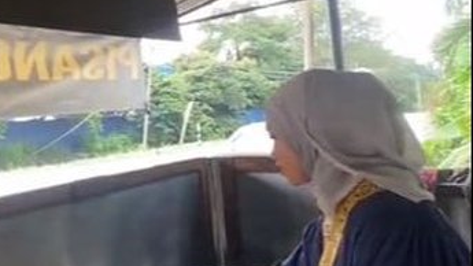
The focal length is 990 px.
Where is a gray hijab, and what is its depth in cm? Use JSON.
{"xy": [347, 135], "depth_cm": 186.9}
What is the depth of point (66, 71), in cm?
346.6
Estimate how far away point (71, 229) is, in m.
2.931
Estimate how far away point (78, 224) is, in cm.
295.7
